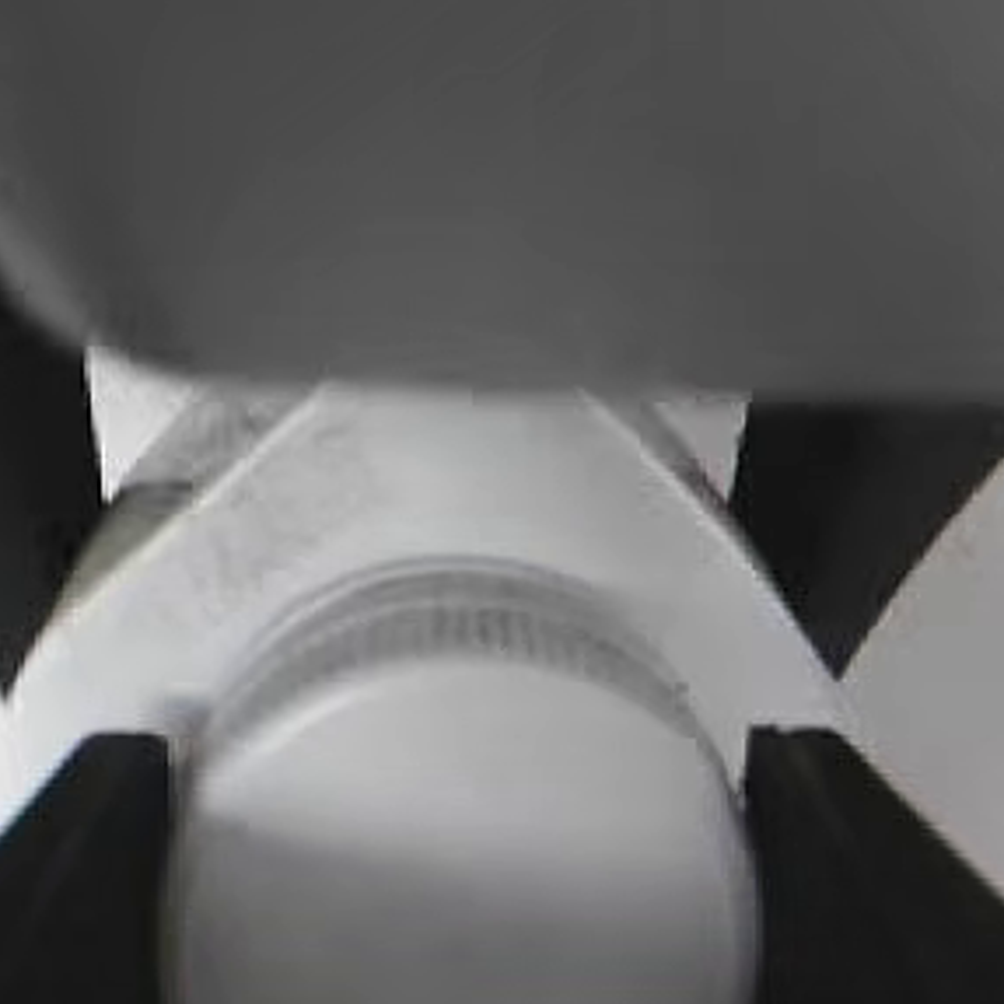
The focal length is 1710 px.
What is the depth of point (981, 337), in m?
0.05
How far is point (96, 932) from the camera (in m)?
0.10
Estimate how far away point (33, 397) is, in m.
0.14
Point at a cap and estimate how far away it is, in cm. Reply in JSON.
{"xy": [456, 939], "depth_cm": 10.7}
